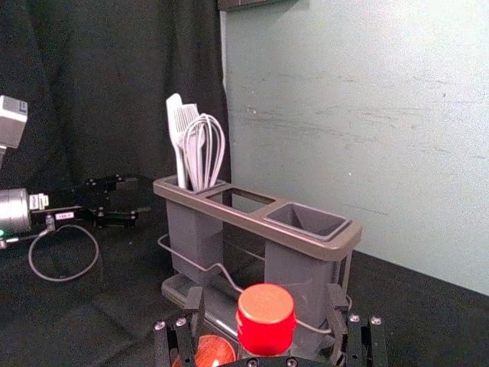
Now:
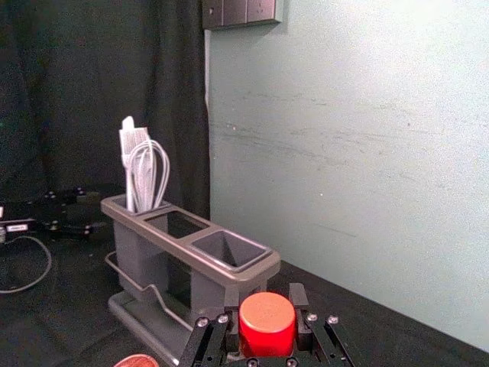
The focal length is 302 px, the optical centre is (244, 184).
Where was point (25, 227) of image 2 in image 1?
[72, 215]
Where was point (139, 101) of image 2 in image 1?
[157, 88]
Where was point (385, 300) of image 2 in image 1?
hidden
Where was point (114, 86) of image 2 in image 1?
[132, 73]
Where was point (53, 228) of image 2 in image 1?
[101, 214]
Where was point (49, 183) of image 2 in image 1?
[72, 178]
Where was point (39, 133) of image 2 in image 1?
[61, 125]
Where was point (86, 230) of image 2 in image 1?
[132, 215]
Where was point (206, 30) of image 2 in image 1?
[221, 12]
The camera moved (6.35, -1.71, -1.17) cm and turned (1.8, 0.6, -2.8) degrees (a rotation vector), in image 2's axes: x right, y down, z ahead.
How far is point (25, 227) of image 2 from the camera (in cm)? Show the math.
Same point in image 1: (72, 215)
Lens distortion: small
With the camera's turn undone = (72, 215) rotated by (-1.8, -0.6, 2.8) degrees = (66, 216)
Parallax in x = 66 − 25 = 41 px
Pixels from centre = 66 − 244 = -178 px
Depth = (focal length × move right − pixels from centre × move ahead) / parallax = (302 × 6.35 − (-178) × (-1.17)) / 41 = (1917.7 − 208.26) / 41 = 1709.44 / 41 = 41.7 cm
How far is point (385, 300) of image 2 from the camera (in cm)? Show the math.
Same point in image 1: hidden, so can't triangulate
Depth by eye ≈ 74.6 cm
